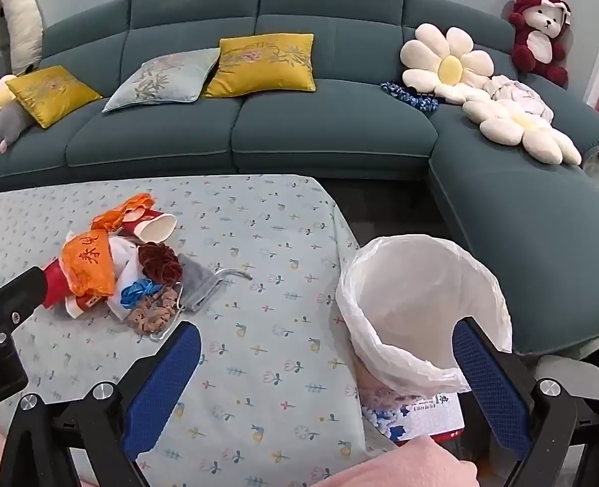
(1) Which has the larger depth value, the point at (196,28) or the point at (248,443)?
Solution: point at (196,28)
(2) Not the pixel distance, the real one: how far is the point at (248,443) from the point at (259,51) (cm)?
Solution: 126.0
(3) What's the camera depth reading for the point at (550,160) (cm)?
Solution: 73.7
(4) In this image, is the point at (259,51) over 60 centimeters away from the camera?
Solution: Yes.
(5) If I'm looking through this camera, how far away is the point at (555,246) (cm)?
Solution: 55.5
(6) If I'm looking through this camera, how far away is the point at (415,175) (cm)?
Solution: 105.4
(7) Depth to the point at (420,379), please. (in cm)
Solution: 31.7
